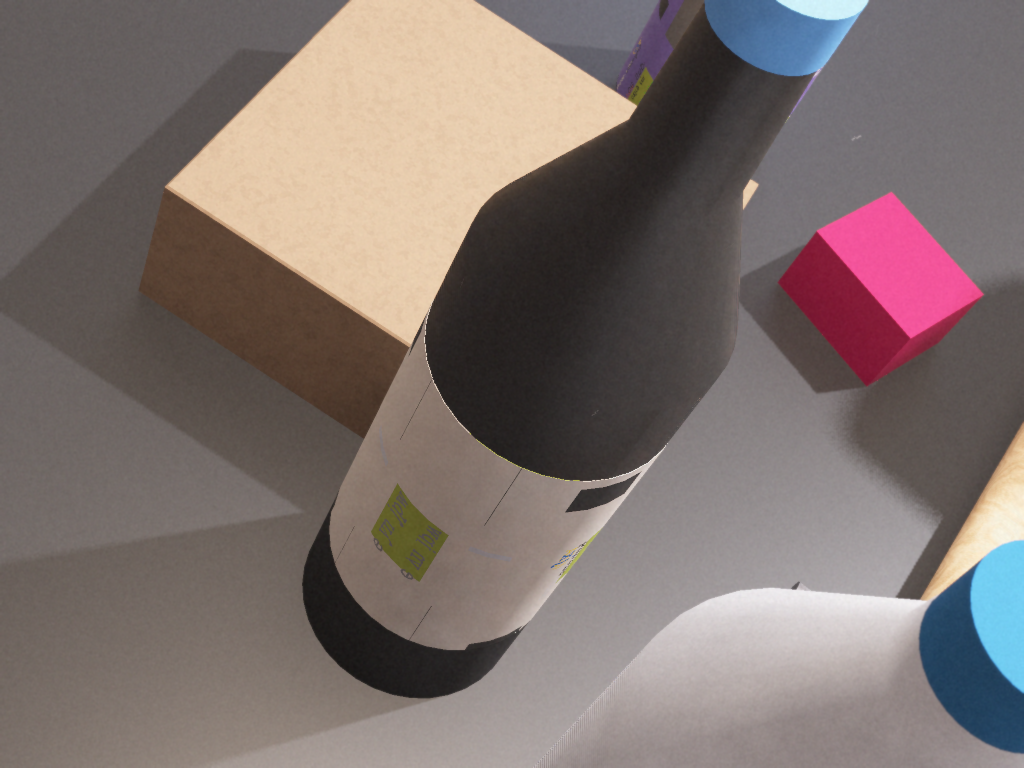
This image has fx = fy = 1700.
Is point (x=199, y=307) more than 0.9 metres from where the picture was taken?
No.
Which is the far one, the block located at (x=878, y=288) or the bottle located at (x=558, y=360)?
The block.
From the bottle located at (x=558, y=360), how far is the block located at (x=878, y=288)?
It's about 0.311 metres.
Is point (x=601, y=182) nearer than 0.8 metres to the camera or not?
Yes.
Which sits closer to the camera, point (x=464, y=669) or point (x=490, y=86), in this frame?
It's point (x=464, y=669).
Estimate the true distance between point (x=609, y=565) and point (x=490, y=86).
roughly 0.186 metres
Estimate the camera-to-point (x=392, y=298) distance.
The camera is 0.575 metres from point (x=392, y=298).
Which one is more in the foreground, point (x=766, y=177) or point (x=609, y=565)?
Looks like point (x=609, y=565).
